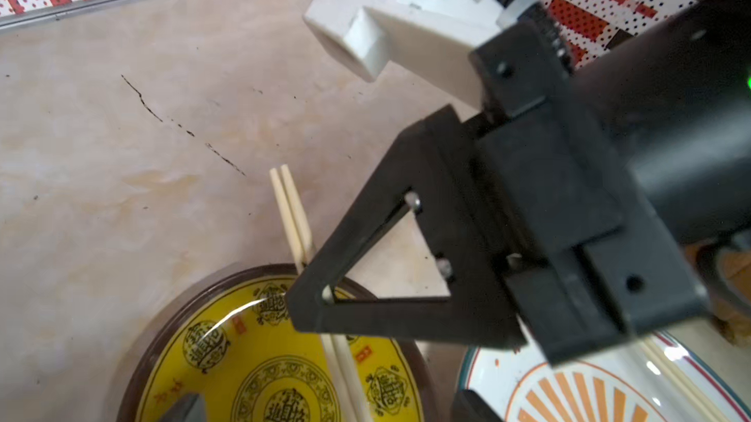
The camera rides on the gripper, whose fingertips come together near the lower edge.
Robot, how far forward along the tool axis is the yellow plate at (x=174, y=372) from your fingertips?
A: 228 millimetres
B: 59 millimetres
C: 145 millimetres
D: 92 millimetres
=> B
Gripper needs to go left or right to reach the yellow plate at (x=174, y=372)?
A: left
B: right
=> A
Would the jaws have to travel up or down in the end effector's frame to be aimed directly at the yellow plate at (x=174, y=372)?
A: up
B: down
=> B
